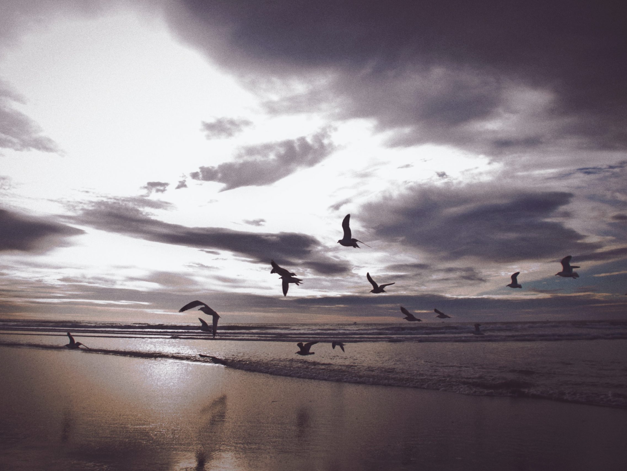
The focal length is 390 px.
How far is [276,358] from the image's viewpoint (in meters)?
15.5

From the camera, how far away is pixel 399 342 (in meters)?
22.0

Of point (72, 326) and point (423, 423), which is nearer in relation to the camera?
point (423, 423)

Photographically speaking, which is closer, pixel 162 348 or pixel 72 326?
pixel 162 348

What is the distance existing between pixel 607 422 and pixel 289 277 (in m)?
7.10

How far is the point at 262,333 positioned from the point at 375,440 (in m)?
26.7

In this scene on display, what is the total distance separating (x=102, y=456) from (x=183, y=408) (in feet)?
8.89

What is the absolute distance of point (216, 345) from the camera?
1994 cm

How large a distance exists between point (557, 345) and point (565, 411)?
13672mm

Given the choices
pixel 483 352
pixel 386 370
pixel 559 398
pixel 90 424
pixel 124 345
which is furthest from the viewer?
pixel 124 345

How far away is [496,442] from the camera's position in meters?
6.43

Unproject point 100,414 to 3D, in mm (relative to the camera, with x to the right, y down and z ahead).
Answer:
(-4274, 3591, 7719)

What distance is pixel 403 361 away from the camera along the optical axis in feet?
47.0

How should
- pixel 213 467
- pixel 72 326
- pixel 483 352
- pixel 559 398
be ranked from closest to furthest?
pixel 213 467
pixel 559 398
pixel 483 352
pixel 72 326

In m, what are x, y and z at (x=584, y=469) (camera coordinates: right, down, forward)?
(3.77, 3.26, 5.60)

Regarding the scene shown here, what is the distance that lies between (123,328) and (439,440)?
36.6 m

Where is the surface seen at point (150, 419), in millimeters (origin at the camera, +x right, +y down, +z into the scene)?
(-3141, 3540, 7427)

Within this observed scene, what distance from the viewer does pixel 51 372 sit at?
11.8 meters

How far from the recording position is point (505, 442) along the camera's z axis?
6.48 metres

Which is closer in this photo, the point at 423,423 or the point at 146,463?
the point at 146,463

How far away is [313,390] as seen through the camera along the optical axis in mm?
10062

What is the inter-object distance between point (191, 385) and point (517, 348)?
49.8 ft

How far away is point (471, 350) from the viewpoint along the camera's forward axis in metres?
17.8
